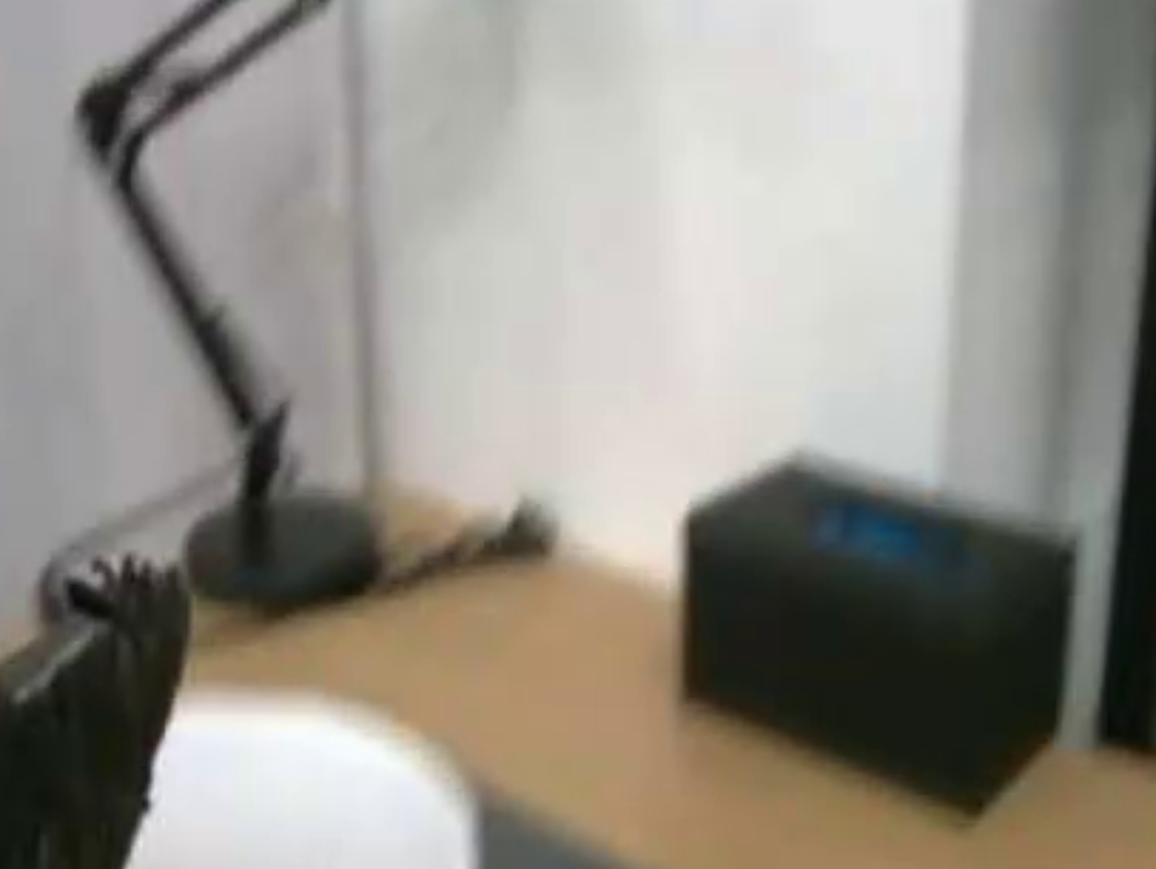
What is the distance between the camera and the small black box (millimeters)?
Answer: approx. 754 millimeters
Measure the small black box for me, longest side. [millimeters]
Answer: approx. 224 millimeters
